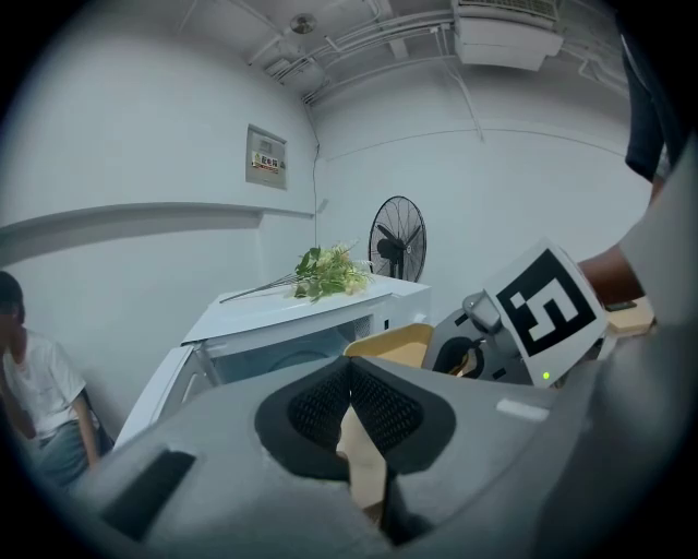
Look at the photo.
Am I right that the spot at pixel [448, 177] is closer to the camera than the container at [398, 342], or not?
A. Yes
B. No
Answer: B
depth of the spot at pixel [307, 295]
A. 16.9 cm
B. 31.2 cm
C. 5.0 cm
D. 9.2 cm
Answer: B
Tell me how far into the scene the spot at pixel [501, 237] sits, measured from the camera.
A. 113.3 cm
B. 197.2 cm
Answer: A
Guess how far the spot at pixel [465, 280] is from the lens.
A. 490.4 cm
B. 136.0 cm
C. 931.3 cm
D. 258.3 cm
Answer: B
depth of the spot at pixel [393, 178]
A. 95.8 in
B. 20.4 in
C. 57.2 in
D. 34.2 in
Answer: C
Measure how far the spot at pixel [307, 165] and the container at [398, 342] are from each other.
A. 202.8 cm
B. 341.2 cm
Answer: A
